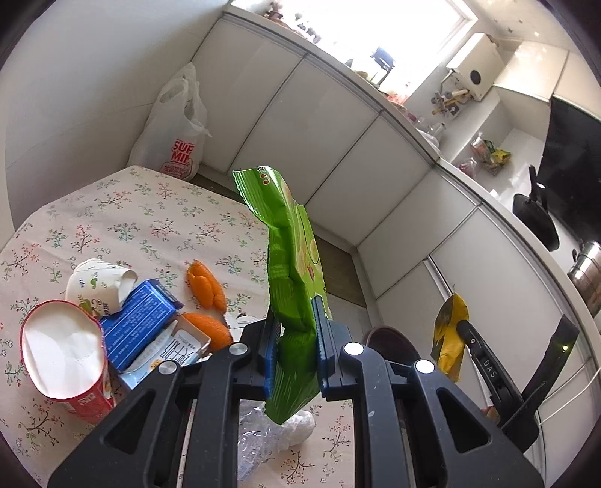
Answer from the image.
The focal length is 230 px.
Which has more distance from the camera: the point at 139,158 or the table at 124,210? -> The point at 139,158
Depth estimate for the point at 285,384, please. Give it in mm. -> 92 millimeters
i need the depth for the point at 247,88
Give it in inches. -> 29.5 inches
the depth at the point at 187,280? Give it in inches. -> 13.0 inches
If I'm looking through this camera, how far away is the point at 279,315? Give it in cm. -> 9.0 centimeters
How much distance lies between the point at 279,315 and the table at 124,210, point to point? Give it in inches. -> 15.5 inches
